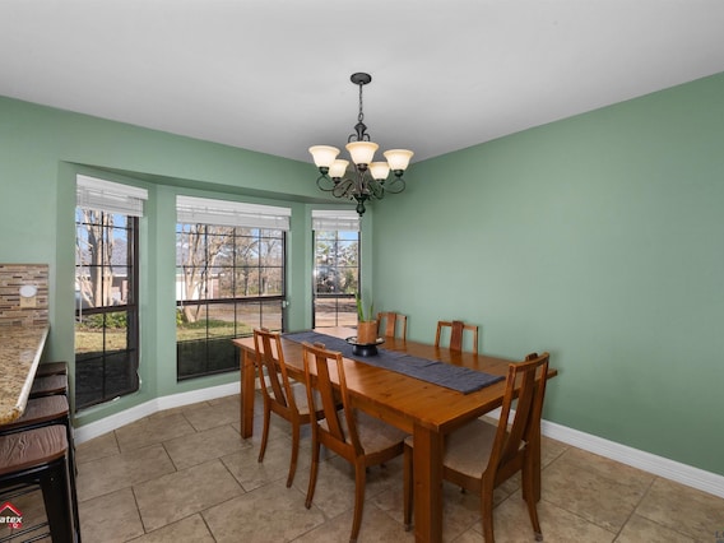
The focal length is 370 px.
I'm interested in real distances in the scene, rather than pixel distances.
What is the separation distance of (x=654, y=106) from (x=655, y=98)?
0.16 feet

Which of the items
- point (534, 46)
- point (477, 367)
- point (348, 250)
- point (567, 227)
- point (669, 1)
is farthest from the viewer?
point (348, 250)

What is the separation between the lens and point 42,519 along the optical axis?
6.35 feet

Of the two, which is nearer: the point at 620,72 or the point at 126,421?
the point at 620,72

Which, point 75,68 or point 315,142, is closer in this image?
point 75,68

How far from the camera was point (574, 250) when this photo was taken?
9.14ft

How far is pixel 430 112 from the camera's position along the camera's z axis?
2.74 metres

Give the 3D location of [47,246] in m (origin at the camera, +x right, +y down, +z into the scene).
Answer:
(-2.21, -0.18, 2.60)

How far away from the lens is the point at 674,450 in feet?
7.61

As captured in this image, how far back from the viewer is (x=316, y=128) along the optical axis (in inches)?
118

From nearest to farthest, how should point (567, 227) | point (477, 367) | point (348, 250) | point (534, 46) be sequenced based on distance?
point (534, 46), point (477, 367), point (567, 227), point (348, 250)

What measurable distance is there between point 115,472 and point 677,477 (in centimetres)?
359

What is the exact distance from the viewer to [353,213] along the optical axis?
14.4 ft

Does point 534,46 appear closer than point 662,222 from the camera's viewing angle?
Yes

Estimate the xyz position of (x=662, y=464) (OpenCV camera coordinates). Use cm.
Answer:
(194, 125, 235)

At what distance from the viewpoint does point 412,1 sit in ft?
5.27

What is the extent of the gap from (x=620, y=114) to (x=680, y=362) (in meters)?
1.71

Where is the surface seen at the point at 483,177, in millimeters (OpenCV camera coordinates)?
(1121, -862, 3360)

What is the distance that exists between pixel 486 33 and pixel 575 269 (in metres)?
1.81

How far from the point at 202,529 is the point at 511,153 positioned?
134 inches

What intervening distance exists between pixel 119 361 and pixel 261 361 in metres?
1.68

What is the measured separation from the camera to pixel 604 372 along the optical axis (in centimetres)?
262

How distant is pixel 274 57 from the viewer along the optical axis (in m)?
2.04
